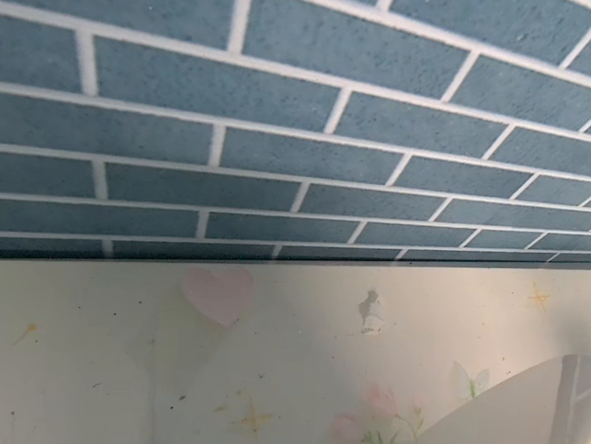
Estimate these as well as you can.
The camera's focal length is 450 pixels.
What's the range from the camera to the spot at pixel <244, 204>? 34.6 centimeters
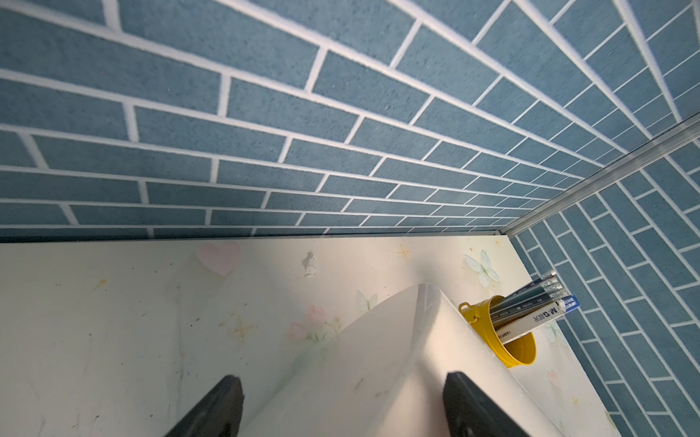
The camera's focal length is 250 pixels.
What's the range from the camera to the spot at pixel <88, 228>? 26.8 centimeters
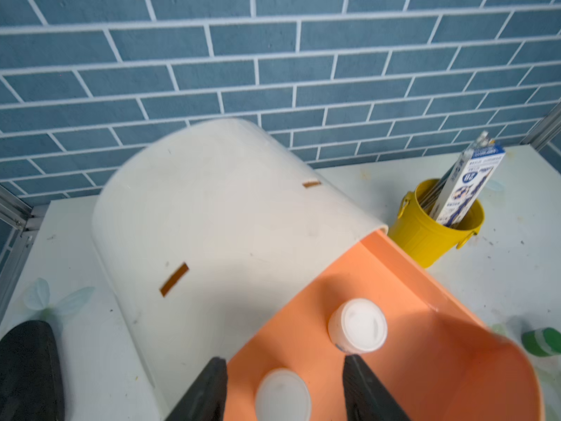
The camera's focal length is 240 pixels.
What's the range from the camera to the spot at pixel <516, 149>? 59.4 centimeters
